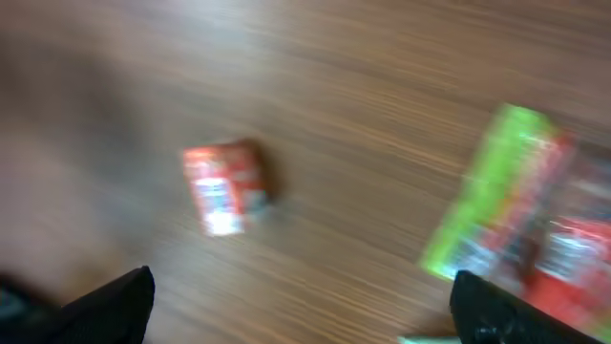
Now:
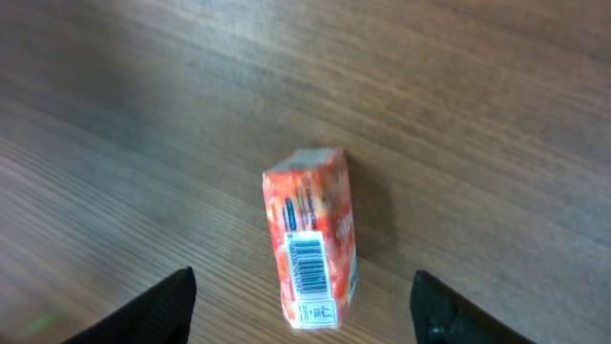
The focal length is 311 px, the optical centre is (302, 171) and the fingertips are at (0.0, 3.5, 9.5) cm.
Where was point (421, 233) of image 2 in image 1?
[305, 186]
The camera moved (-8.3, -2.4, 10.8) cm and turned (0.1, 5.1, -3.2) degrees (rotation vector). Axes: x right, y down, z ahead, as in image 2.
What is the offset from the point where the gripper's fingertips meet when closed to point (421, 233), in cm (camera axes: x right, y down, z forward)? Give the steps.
In image 1: (305, 186)
Lens distortion: small
Corrected for the turn = (305, 186) rotated by (-0.1, -5.1, 3.2) degrees = (276, 186)
Parallax in x = 276 − 421 = -145 px
Pixels from centre = 276 − 302 = -26 px
Depth = (focal length × move right − pixels from centre × move ahead) / parallax = (311 × (-8.3) − (-26) × 10.8) / (-145) = (-2581.3 − (-280.8)) / (-145) = -2300.5 / (-145) = 15.9 cm
Right of the camera = (x − centre x) × depth / focal length = (421 − 302) × 15.9 / 311 = 6.1 cm
Down from the camera = (y − centre y) × depth / focal length = (233 − 171) × 15.9 / 311 = 3.2 cm
From the fingertips = (right, down, depth) − fingertips = (6.1, 3.2, 15.9) − (0.0, 3.5, 9.5) = (6.1, -0.3, 6.4) cm
Between the fingers? no
